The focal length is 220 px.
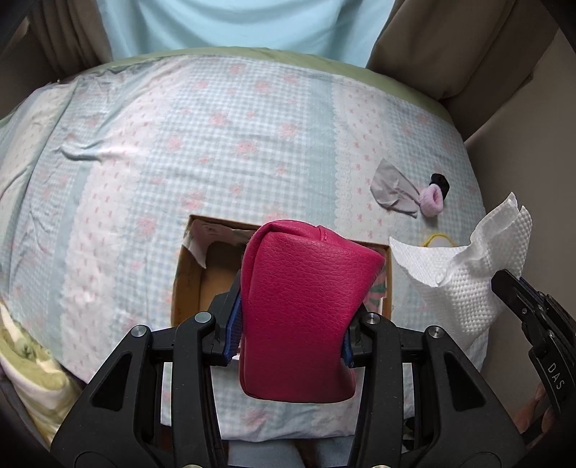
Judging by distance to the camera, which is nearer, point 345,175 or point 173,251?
point 173,251

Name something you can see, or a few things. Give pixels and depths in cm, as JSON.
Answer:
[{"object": "cardboard box", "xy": [187, 284], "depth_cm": 29.7}, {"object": "plump magenta pouch", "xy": [302, 309], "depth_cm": 8.3}]

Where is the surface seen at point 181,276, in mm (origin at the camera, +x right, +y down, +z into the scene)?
(-150, 79, 279)

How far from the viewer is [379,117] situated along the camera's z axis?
54.3 centimetres

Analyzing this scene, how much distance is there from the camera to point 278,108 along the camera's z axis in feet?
1.638

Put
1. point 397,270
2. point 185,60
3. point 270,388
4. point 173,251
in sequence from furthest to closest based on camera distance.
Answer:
point 185,60
point 397,270
point 173,251
point 270,388

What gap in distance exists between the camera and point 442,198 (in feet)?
1.434

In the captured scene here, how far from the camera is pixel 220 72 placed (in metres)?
0.517

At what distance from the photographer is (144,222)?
1.232 ft

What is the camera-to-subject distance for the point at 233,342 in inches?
2.89

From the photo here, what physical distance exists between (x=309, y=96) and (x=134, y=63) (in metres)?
0.651

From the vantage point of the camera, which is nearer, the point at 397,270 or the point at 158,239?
the point at 158,239

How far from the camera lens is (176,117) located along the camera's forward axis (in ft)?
1.494

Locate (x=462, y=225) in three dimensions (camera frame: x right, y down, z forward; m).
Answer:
(0.486, 0.014, 0.481)

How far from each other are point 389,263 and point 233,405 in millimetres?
379

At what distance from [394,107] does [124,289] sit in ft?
2.764

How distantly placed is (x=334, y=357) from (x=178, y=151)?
487 mm

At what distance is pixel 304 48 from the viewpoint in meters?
0.757
